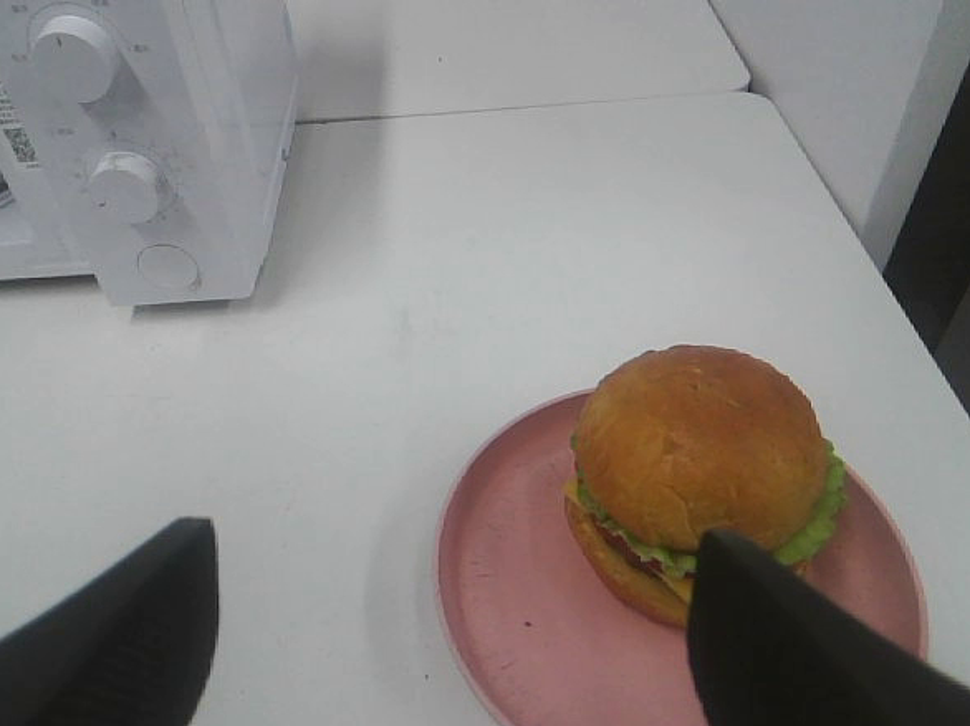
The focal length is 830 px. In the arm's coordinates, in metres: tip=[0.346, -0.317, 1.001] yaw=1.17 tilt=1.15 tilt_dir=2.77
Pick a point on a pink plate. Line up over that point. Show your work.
Pink plate: pixel (545, 647)
Spot straight below the gripper: below the picture
Error right in the picture ≈ 0.026 m
Error up in the picture ≈ 0.108 m
Picture right, in the arm's axes = (cos(yaw), sin(yaw)) = (cos(1.17), sin(1.17)) = (0.390, 0.921)
Picture up, in the arm's axes = (-sin(yaw), cos(yaw)) = (-0.921, 0.390)
Move = error right · picture right + error up · picture up = 0.026 · (0.390, 0.921) + 0.108 · (-0.921, 0.390) = (-0.089, 0.066) m
Target = tip + move = (0.346, -0.317) + (-0.089, 0.066) = (0.257, -0.251) m
Length of the move = √((-0.089)² + 0.066²) = 0.111 m
Lined up to begin with (within 0.02 m)? 0.111 ≥ 0.02, so no
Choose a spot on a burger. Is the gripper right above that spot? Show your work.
Burger: pixel (702, 480)
Spot straight below the gripper: below the picture
Error right in the picture ≈ 0.086 m
Error up in the picture ≈ 0.130 m
Picture right, in the arm's axes = (cos(yaw), sin(yaw)) = (cos(1.17), sin(1.17)) = (0.390, 0.921)
Picture up, in the arm's axes = (-sin(yaw), cos(yaw)) = (-0.921, 0.390)
Move = error right · picture right + error up · picture up = 0.086 · (0.390, 0.921) + 0.130 · (-0.921, 0.390) = (-0.086, 0.130) m
Target = tip + move = (0.346, -0.317) + (-0.086, 0.130) = (0.260, -0.187) m
Length of the move = √((-0.086)² + 0.130²) = 0.156 m
Lined up (within 0.02 m)? 0.156 ≥ 0.02, so no
